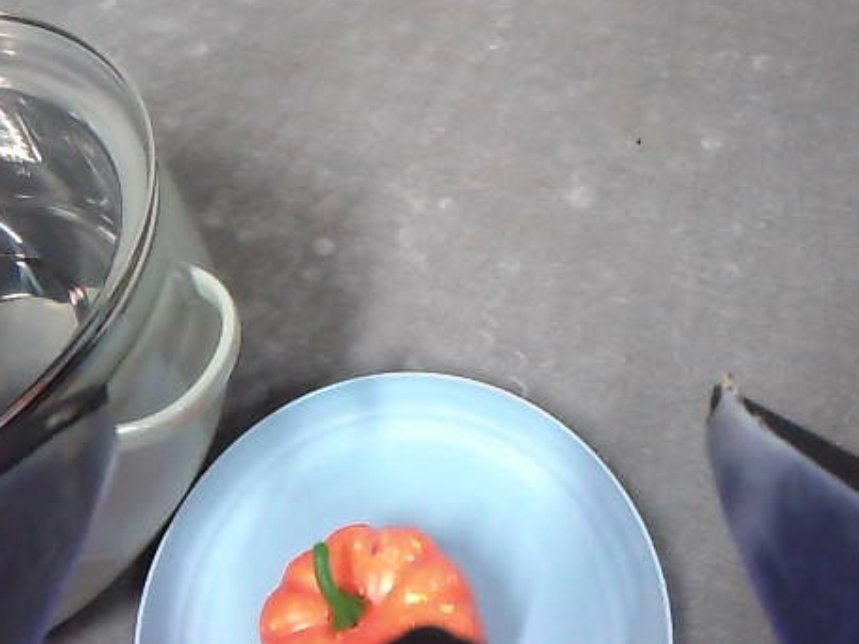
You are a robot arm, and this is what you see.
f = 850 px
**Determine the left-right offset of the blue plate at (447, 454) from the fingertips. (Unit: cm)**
right by 1.5 cm

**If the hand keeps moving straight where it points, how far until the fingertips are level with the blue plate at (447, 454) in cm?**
around 20.2 cm

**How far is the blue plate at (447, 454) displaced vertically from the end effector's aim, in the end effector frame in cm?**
down by 15.1 cm

